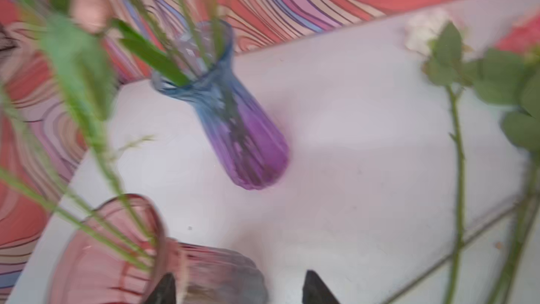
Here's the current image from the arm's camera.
(1) Sweeping your eyes across the image from left to right, which do you reach first, the pink vase at (x=101, y=288) or the purple vase at (x=248, y=142)?
1: the purple vase
2: the pink vase
Solution: 2: the pink vase
(2) If a vertical crop line were drawn between the flower stem at (x=457, y=136) and the pink vase at (x=101, y=288), which side, left or right, should you keep to retain the pink vase at (x=101, y=288)?
1: right
2: left
Solution: 2: left
(3) Compared with the purple vase at (x=248, y=142), does the pink vase at (x=101, y=288) have more room between it and the photo's top edge?
1: yes
2: no
Solution: 1: yes
(4) After a horizontal mirror of the image, is the flower stem at (x=457, y=136) found to the right or left of the purple vase at (x=248, y=142)?
1: right
2: left
Solution: 2: left
(5) Making a collage where they overlap and the real depth order is kept, which of the purple vase at (x=248, y=142) or the pink vase at (x=101, y=288) goes in front?
1: the pink vase
2: the purple vase
Solution: 1: the pink vase
(6) Were the photo printed and hung upside down on a wall, which of the pink vase at (x=101, y=288) or the purple vase at (x=248, y=142) would be seen nearer the floor?
1: the purple vase
2: the pink vase
Solution: 1: the purple vase
